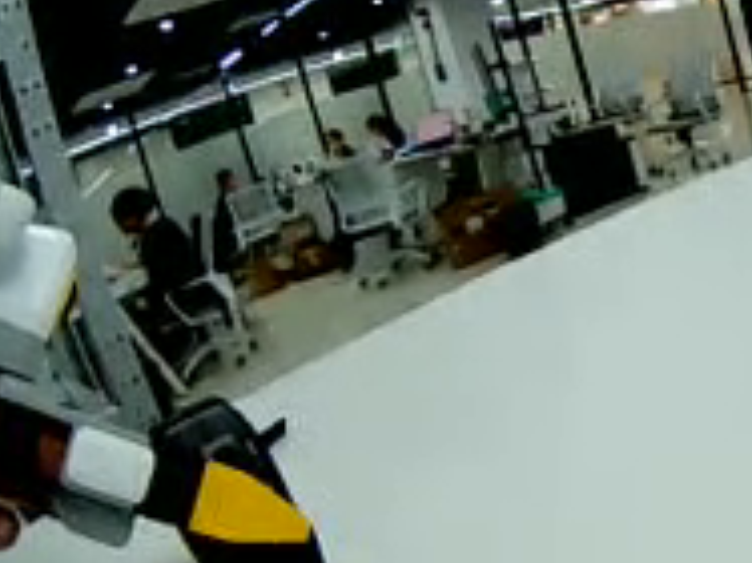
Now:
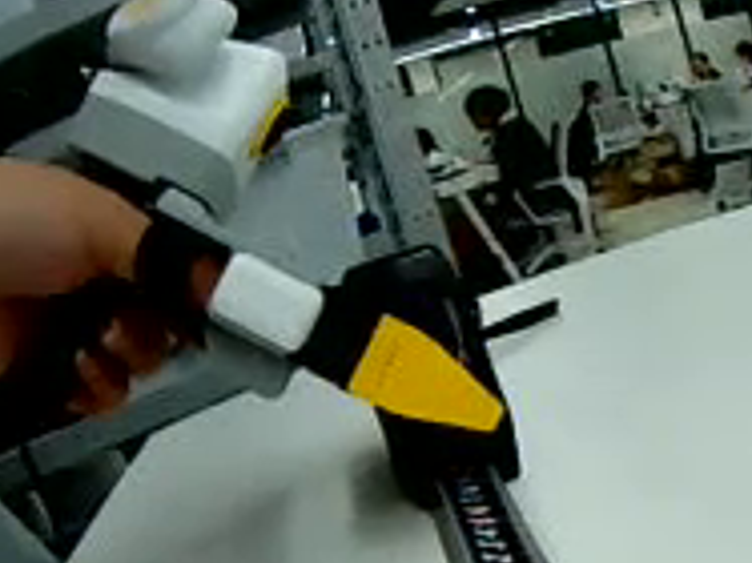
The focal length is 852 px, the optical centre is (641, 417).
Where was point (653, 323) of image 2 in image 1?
[387, 429]
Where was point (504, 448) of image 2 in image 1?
[314, 556]
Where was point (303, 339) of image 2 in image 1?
[143, 493]
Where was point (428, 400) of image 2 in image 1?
[253, 526]
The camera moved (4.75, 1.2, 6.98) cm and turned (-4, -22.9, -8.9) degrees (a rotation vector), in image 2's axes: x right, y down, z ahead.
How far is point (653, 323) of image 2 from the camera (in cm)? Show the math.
In image 1: (387, 429)
Lens distortion: too large to triangulate
Depth by eye ≈ 43.0 cm
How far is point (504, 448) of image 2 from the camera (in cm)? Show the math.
In image 1: (314, 556)
Lens distortion: too large to triangulate
Depth by eye ≈ 28.4 cm
